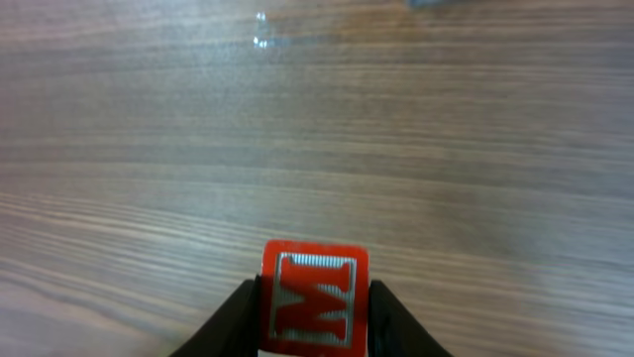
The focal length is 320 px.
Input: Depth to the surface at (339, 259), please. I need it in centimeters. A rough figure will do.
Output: 9 cm.
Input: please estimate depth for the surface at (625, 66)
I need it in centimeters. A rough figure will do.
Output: 15 cm.
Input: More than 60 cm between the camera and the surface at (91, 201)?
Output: Nope.
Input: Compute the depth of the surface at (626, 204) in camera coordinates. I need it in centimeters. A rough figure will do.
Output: 17 cm.
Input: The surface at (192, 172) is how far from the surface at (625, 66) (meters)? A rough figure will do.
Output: 0.25 m.
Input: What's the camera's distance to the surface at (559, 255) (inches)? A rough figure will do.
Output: 7 in.
